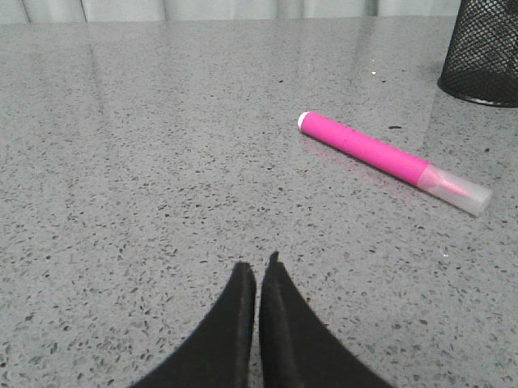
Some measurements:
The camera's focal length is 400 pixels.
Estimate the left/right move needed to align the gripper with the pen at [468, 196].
0.12 m to the right

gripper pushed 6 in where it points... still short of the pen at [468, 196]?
no

